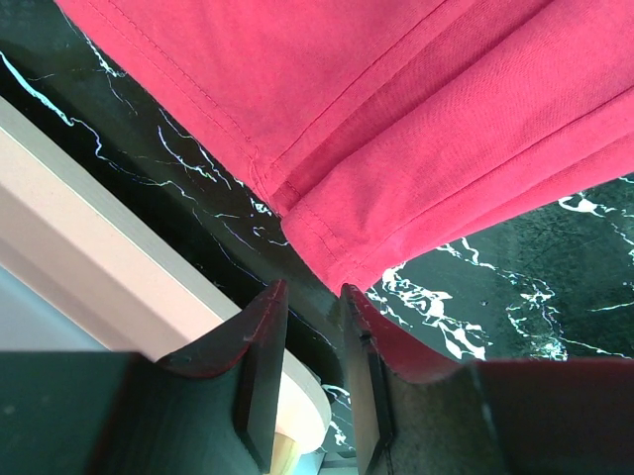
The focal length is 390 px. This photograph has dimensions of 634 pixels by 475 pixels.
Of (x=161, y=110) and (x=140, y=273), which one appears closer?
(x=161, y=110)

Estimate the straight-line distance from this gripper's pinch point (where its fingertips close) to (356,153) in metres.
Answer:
0.059

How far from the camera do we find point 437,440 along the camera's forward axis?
4.4 centimetres

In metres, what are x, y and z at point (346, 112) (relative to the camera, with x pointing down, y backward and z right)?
(-0.051, -0.151, 0.011)

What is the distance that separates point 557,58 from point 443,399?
0.391 ft

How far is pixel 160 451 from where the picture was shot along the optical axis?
0.130 ft

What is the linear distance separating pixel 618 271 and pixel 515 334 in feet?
0.192

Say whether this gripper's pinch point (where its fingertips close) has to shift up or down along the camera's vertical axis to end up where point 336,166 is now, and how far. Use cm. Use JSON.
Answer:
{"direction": "up", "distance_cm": 5.1}

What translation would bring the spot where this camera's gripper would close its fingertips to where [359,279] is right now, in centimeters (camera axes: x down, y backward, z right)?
(0.0, -4.1, 2.2)

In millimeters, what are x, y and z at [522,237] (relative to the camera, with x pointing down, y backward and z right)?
(-2, -162, 86)

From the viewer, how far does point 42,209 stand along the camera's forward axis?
0.241m

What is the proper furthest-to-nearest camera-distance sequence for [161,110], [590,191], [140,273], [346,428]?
[346,428]
[140,273]
[161,110]
[590,191]

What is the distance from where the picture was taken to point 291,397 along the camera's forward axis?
0.888 ft

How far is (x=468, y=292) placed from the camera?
0.191 m

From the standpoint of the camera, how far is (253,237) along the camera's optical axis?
0.746ft

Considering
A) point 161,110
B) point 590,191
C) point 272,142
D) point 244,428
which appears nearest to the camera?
point 244,428

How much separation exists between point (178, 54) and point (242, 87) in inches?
1.25

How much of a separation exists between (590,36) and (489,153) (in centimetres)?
4.4

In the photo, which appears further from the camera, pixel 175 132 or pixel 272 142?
pixel 175 132

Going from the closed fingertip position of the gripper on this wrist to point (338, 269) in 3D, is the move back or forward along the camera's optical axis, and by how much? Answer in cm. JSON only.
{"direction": "forward", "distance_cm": 3.8}

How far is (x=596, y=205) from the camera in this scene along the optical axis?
0.143m

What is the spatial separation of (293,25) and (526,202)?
11.0 centimetres

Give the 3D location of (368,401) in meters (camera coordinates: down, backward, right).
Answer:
(0.031, -0.075, 0.010)

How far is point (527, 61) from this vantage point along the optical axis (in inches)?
4.68

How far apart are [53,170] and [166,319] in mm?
117

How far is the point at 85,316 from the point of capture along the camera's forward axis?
0.323m

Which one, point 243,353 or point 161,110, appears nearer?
point 243,353
